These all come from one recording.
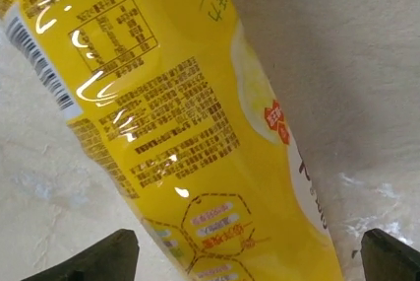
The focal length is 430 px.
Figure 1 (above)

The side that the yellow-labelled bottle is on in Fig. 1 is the left.
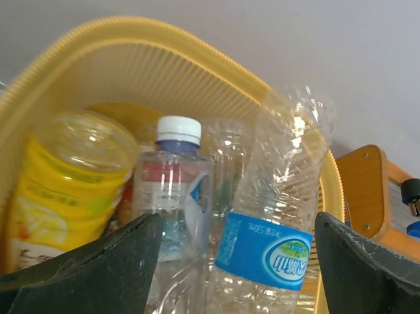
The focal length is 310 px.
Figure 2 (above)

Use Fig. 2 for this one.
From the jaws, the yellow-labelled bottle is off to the left as seen in the photo.
